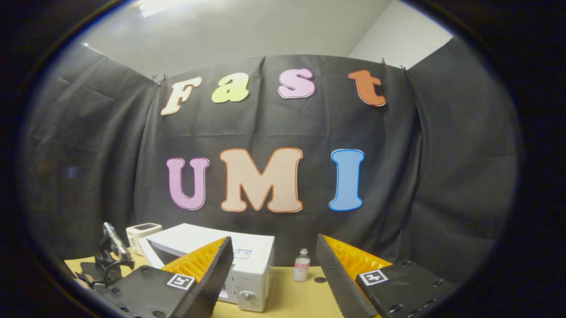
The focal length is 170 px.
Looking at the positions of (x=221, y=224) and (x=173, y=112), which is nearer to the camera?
(x=221, y=224)

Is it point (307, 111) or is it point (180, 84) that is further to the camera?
point (180, 84)

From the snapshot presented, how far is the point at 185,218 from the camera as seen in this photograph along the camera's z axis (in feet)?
2.226

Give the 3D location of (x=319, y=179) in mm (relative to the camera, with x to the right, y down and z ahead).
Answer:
(155, 94, 674)

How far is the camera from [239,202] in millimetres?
676

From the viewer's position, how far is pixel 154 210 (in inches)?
26.93

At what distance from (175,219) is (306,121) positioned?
0.878 m

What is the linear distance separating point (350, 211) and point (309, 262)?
305 millimetres

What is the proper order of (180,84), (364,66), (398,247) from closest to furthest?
1. (398,247)
2. (364,66)
3. (180,84)

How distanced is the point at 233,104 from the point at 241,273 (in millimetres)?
805

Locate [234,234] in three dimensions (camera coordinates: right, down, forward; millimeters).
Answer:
(-191, 339, 570)

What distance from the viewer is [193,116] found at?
777mm

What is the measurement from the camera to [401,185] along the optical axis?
634mm

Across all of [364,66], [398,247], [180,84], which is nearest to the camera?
[398,247]

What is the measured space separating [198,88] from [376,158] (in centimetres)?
106.1

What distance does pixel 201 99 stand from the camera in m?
0.796

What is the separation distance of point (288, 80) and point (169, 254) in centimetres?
98.6

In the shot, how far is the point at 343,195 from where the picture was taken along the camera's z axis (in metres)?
0.658

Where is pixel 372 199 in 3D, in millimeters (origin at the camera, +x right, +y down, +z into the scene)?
(411, 201, 645)

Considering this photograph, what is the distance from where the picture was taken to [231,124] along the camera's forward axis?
2.459 ft

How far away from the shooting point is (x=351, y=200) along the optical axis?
65.3cm

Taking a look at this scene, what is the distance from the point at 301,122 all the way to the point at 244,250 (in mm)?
624

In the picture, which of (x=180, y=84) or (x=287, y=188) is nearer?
(x=287, y=188)
